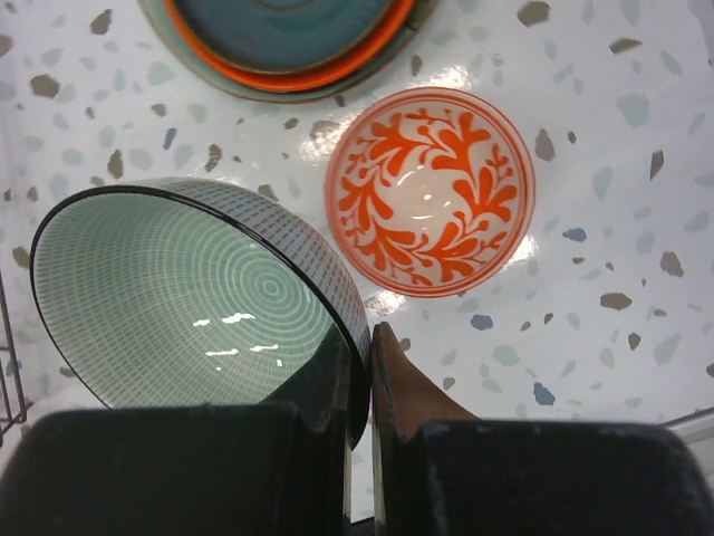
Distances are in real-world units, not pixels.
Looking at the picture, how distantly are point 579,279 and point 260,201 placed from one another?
0.842 ft

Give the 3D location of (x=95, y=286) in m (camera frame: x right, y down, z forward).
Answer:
(-0.092, 0.004, 0.149)

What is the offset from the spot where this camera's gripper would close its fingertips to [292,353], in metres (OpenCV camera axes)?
(-0.027, 0.013, 0.023)

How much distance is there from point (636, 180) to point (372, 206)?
17.4 cm

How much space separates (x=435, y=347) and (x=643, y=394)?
6.11 inches

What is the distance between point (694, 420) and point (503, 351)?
14.8cm

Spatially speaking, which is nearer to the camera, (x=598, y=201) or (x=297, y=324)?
(x=297, y=324)

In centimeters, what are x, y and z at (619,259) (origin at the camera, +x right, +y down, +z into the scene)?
(17.3, -1.0, 29.7)

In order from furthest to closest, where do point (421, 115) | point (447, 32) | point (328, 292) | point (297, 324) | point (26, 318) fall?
point (26, 318), point (447, 32), point (421, 115), point (297, 324), point (328, 292)

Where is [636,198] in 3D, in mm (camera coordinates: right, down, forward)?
(179, -51, 287)

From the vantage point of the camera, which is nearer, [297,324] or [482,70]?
[297,324]

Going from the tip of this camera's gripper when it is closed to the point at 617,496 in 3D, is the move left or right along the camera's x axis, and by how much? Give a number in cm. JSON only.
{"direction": "right", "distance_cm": 1.9}

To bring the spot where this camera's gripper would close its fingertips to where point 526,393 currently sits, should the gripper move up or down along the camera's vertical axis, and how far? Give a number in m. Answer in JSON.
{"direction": "down", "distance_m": 0.070}

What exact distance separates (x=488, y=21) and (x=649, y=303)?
0.22 meters

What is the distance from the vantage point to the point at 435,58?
0.28m

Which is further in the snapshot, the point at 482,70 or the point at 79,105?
the point at 79,105

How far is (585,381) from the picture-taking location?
0.32 m

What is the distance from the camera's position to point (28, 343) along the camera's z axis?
35.4 cm

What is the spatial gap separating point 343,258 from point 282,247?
0.21 meters

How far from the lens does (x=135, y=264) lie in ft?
0.51

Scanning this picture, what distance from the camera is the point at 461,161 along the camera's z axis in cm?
27.3

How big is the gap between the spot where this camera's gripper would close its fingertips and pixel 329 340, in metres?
0.03

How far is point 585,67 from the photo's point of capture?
27.2cm

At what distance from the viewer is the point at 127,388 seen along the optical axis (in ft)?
0.52

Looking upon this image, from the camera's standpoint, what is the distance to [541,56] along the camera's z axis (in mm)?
273

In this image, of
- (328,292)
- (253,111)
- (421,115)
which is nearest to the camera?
(328,292)

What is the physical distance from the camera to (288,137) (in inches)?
11.73
